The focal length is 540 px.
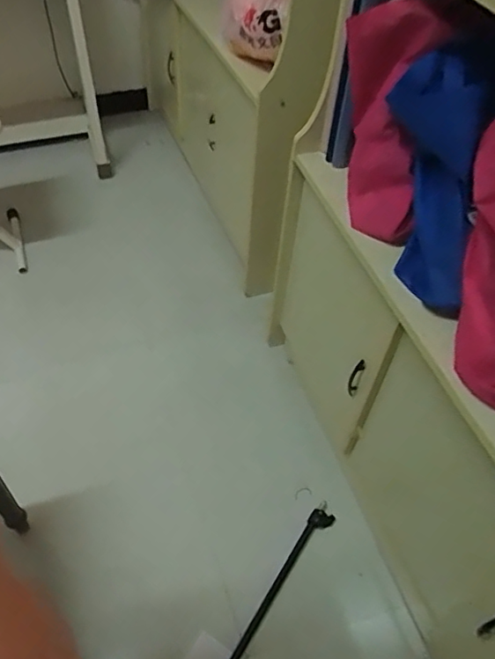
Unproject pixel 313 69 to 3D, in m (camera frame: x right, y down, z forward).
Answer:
(0.126, -0.504, 1.087)

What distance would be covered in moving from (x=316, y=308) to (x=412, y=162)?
0.392 metres

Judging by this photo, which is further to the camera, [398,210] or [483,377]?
[398,210]

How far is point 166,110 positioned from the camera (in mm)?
2265

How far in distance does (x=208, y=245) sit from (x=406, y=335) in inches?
50.83

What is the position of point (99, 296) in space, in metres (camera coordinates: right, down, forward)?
(-0.546, -0.119, 1.932)

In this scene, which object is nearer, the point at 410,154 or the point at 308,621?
the point at 410,154

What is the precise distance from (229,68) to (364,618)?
134.0 centimetres

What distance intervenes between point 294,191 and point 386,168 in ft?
0.927

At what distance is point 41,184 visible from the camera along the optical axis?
80.79 inches

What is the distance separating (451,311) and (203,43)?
1208mm

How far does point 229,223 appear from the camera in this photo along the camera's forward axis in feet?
6.047

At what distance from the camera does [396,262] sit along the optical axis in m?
0.899

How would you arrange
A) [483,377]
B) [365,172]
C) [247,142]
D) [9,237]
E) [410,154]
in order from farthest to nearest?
1. [9,237]
2. [247,142]
3. [365,172]
4. [410,154]
5. [483,377]

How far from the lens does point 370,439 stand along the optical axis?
43.84 inches

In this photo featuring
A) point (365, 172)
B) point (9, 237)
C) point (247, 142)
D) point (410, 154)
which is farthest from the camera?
point (9, 237)

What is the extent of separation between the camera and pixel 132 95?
7.822 feet

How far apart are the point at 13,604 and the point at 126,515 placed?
1.075 m

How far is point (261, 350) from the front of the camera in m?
1.666

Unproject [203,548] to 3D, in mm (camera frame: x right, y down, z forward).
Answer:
(-108, 544, 1299)

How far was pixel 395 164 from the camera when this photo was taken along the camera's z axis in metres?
0.925

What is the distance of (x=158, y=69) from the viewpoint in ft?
7.127

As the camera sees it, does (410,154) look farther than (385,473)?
No
